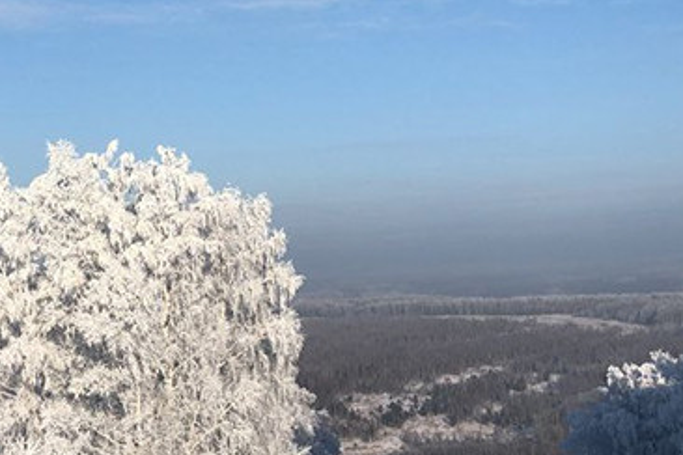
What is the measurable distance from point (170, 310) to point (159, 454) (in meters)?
3.30

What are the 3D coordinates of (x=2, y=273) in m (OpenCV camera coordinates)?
(-8.07, 1.10, 24.15)

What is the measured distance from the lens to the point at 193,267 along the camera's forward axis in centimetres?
2453

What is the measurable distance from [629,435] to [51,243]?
16.6 meters

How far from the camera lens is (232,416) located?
23.8 meters

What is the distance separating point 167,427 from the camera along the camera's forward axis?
934 inches

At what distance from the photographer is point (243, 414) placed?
23.8 m

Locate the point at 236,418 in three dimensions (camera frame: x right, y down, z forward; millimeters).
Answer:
(-2427, 4370, 23700)

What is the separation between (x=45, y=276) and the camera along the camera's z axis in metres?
24.5

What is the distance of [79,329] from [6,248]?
2.59 m

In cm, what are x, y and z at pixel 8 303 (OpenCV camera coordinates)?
(-774, 177, 2358)

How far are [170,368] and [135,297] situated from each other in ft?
6.54

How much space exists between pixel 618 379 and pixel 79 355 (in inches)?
678

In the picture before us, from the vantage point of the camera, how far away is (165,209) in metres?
24.8

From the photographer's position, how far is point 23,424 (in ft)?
77.4

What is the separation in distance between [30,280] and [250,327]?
17.9ft

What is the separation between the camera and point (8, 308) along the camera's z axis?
23.6 m

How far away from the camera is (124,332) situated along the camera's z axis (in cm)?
2298
